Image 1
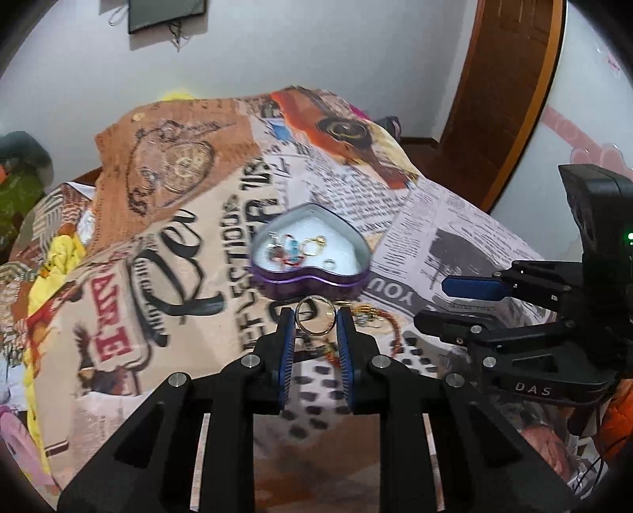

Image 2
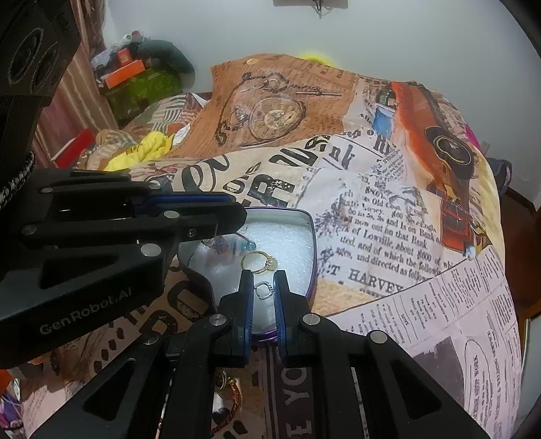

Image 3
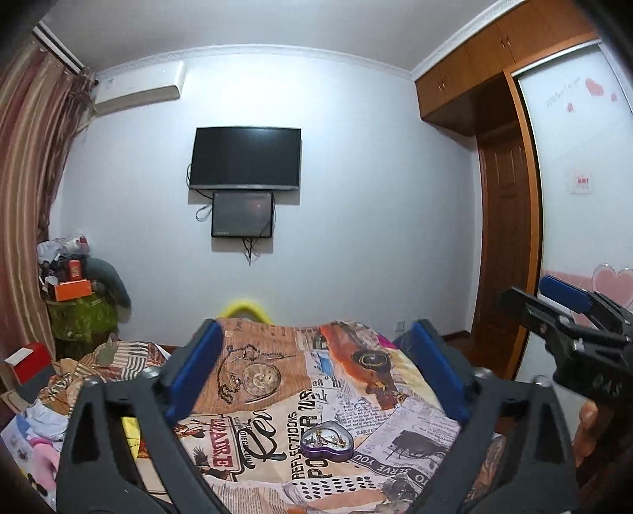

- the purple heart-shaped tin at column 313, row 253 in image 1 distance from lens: 210 mm
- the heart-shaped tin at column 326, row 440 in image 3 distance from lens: 365 mm
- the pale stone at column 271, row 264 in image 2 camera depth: 146 mm
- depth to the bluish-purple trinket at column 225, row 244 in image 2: 158 mm
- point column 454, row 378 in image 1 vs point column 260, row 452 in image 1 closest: point column 454, row 378 in image 1
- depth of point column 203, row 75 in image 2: 1298 mm
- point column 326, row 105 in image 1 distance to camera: 625 mm
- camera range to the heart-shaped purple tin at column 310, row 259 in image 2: 141 mm
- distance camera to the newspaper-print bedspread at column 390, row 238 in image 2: 171 mm
